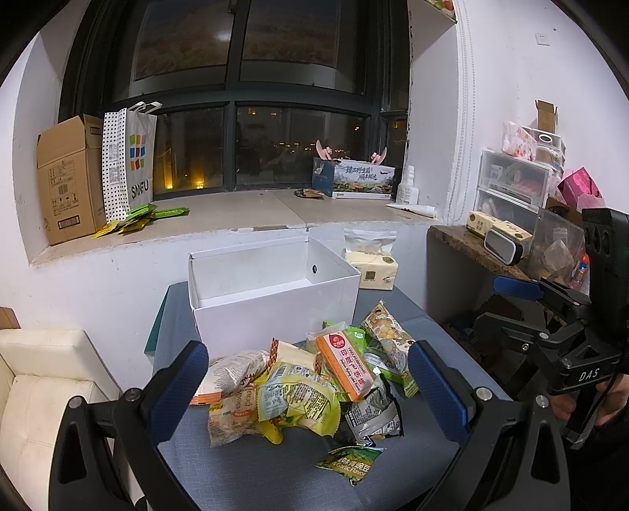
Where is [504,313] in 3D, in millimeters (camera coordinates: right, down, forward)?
(1084, 230, 1013)

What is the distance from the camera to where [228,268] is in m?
0.508

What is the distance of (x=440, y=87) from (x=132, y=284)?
123.4 centimetres

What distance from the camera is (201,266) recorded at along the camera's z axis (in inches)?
18.78

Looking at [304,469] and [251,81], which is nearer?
[304,469]

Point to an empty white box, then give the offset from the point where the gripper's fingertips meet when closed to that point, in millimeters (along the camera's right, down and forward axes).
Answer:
[275,311], offset (-52, 25, 235)

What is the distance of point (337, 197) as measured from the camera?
94.2 cm

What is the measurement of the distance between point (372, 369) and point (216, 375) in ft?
0.775

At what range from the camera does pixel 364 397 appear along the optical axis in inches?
10.65

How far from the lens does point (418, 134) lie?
2.656 ft

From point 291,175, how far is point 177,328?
2.928 ft

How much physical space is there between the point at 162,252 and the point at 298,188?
731 mm

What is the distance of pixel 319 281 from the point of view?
1.837 feet

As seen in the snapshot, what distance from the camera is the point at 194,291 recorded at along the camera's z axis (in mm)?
416

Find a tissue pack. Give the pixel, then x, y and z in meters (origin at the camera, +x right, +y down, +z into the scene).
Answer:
[372, 269], at (0.148, -0.007, 0.565)

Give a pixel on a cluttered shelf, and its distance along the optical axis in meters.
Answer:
(511, 220), 0.668 meters

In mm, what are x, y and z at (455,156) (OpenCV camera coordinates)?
(524, -416, 682)

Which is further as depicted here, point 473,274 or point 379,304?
point 473,274

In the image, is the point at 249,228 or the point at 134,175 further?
the point at 134,175

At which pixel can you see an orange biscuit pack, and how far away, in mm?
(345, 366), 337 mm

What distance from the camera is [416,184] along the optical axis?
0.893m

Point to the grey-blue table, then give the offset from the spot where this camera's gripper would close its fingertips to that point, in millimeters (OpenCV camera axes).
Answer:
(252,476), offset (-69, 210, 76)

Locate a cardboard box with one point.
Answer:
(69, 179)
